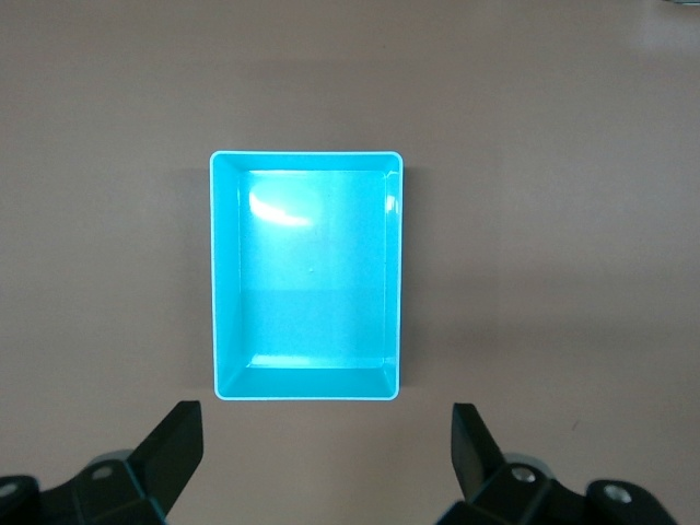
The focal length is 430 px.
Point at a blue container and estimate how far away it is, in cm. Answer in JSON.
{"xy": [307, 223], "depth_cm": 63.5}
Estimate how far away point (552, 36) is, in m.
0.619
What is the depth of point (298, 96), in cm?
61.9
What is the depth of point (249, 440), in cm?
66.2
